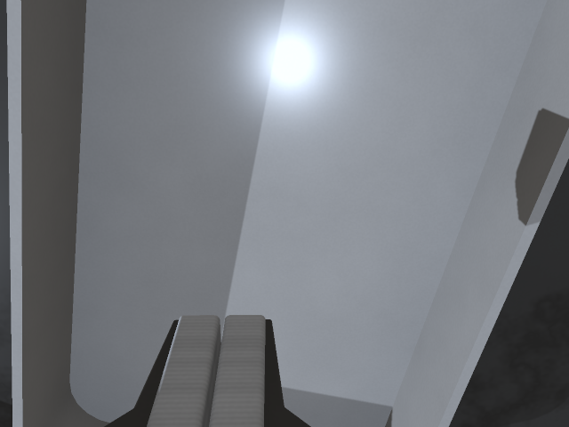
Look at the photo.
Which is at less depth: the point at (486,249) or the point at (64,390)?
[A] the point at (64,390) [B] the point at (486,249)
B
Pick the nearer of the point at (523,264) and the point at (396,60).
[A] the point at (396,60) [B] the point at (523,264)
A
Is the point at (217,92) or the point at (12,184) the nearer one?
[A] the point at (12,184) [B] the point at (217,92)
A
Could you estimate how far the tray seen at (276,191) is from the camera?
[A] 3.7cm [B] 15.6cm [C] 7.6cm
B
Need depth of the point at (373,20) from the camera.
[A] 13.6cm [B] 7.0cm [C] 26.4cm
A
